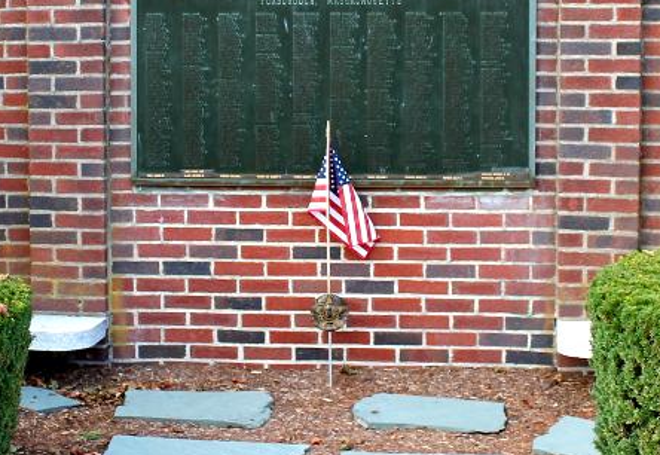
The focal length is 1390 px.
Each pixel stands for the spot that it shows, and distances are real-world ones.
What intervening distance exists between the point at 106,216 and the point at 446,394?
1.93 meters

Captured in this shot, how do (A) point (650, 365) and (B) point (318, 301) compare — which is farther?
(B) point (318, 301)

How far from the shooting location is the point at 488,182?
6.83 m

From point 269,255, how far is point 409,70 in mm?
1167

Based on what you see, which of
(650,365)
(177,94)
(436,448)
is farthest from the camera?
(177,94)

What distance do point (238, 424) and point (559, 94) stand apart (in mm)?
2216

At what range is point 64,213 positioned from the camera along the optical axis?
7.04 metres

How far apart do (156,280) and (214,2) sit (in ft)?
4.72

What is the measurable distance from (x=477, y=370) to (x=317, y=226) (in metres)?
1.08

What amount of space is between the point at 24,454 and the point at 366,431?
145cm

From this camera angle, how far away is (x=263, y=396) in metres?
6.58

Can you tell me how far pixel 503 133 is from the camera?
6.80 metres

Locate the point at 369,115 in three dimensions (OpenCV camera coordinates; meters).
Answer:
(0.19, -0.55, 6.83)

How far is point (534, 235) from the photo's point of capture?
271 inches

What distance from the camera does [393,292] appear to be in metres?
6.99

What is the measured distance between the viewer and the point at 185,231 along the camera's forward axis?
703 centimetres

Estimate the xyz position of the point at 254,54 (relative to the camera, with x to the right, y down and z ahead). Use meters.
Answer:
(-0.37, -0.86, 6.86)

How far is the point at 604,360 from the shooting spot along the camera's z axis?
14.1 ft

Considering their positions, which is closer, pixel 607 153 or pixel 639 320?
pixel 639 320

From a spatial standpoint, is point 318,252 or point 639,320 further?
point 318,252

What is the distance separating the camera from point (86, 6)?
272 inches

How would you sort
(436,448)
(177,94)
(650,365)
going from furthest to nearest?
(177,94) > (436,448) > (650,365)

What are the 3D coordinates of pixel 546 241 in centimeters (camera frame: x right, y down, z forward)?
(107, 7, 688)
